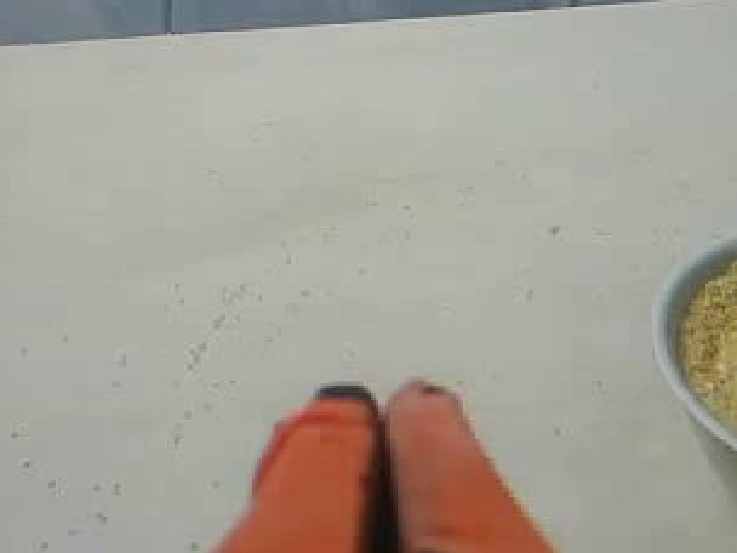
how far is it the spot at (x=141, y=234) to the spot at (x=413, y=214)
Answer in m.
0.118 metres.
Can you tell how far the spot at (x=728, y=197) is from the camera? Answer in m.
0.508 metres.
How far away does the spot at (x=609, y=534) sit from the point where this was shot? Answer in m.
0.364 metres.
